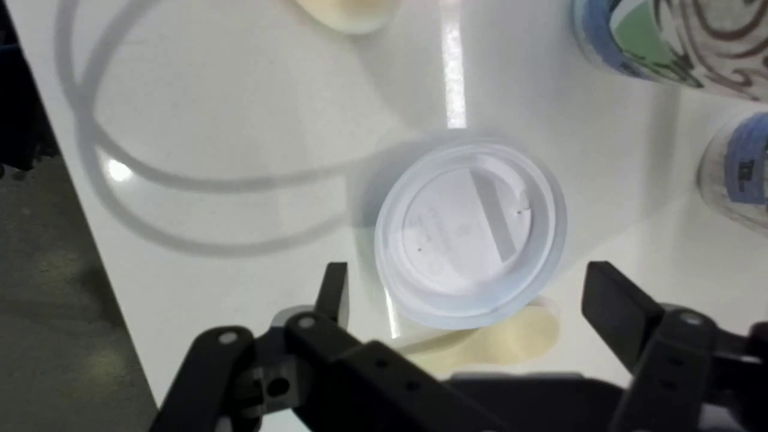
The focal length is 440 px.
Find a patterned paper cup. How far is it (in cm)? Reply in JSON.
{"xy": [690, 41], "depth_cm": 13.3}
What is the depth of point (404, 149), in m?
0.202
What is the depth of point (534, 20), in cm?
19.3
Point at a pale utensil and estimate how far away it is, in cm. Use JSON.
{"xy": [522, 336], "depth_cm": 23.5}
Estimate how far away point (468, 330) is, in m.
0.236
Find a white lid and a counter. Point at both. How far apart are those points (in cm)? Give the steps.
White lid: pixel (462, 239), depth ≈ 22.0 cm
Counter: pixel (228, 108), depth ≈ 18.4 cm
Gap across the image ≈ 11.8 cm
Depth gap = 22.0 − 18.4 = 3.6 cm
Total distance = √(gap across the image² + depth gap²) = √(11.8² + 3.6²) = 12.3 cm
